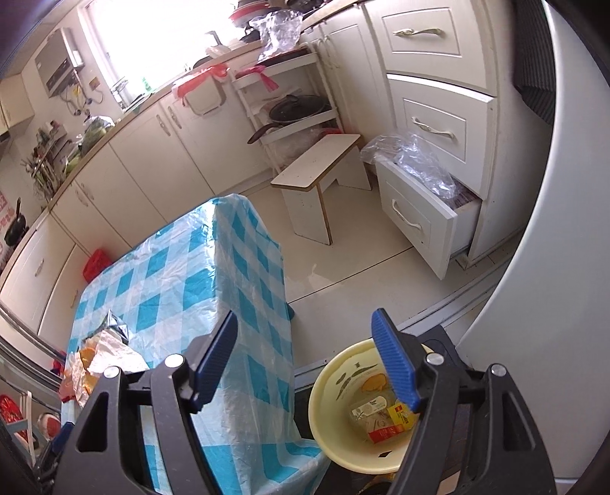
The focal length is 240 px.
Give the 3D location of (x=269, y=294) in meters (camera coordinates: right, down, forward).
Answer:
(-0.077, 0.088, 0.512)

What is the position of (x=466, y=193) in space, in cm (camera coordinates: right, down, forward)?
(35.0, -13.3, 40.6)

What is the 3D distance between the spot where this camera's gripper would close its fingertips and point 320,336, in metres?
0.54

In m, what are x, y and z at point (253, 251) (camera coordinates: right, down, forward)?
(-0.117, -0.010, 0.531)

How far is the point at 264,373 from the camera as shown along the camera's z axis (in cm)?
28.7

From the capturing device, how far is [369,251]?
76.2 centimetres

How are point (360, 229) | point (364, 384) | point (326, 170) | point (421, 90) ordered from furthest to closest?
point (360, 229) > point (326, 170) > point (364, 384) > point (421, 90)

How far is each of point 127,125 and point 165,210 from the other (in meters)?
0.57

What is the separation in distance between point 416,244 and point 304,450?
55.1cm

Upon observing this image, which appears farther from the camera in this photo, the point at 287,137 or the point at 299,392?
the point at 287,137

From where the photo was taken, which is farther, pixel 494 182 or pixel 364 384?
pixel 364 384

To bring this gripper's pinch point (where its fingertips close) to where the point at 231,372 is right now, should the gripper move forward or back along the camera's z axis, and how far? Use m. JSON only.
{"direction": "forward", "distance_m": 0.075}

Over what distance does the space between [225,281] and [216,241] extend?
76 millimetres

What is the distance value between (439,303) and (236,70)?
3.730 feet

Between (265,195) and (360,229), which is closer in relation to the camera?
(360,229)

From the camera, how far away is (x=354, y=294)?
0.68 m

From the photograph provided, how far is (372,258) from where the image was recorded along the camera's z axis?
74.1 centimetres

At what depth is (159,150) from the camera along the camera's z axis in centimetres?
96.5

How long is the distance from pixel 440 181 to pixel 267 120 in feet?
2.74

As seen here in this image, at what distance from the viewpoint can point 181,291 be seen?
28.9 centimetres

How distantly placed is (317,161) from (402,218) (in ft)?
1.15

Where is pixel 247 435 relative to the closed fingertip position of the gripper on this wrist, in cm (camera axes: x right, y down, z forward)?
(-5.4, 13.0, 3.6)

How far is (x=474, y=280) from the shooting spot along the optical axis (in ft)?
1.85

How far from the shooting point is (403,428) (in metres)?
0.37

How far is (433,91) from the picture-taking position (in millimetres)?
332

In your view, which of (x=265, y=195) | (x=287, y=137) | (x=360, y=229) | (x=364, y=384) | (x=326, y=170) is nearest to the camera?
(x=364, y=384)

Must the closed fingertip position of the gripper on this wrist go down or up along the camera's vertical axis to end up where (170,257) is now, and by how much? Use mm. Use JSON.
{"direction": "up", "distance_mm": 33}
